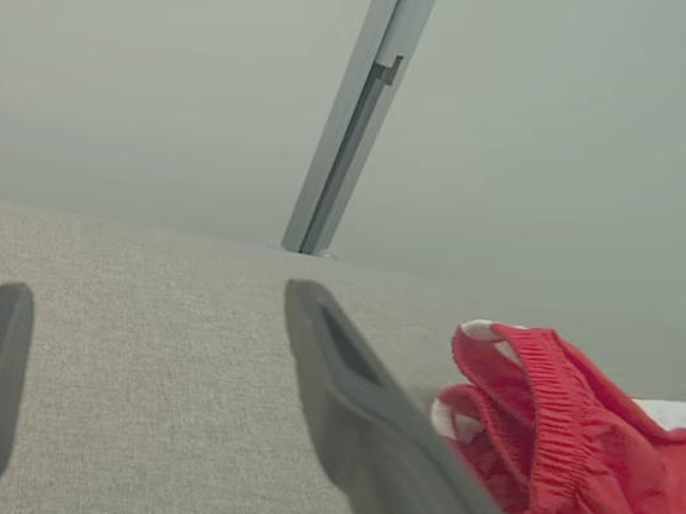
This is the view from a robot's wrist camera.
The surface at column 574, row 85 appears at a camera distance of 86.4 centimeters.
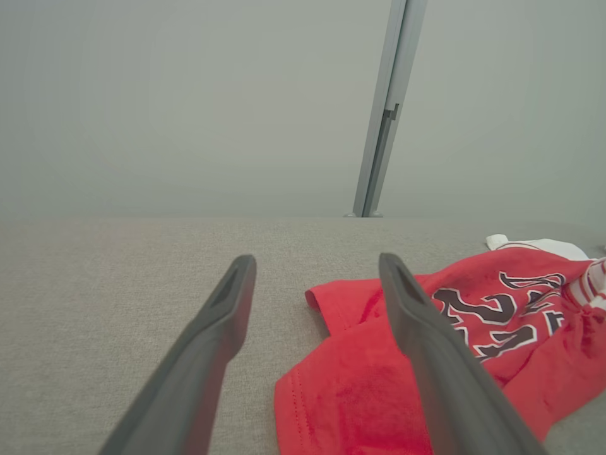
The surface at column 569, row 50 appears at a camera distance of 65.7 centimeters.
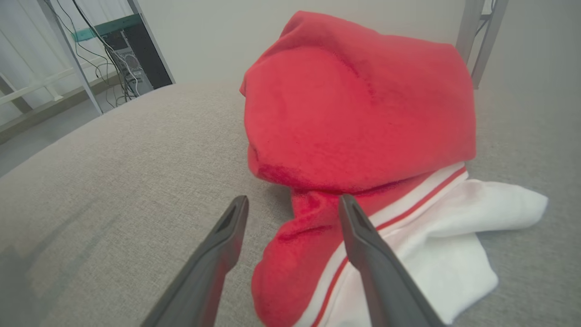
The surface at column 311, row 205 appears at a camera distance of 10.8 centimeters.
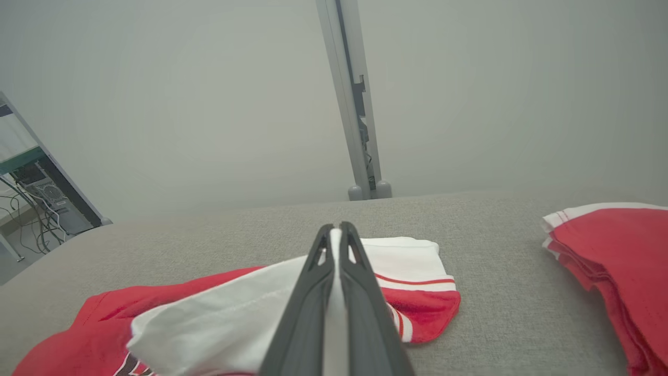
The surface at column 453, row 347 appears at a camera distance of 18.7 centimeters.
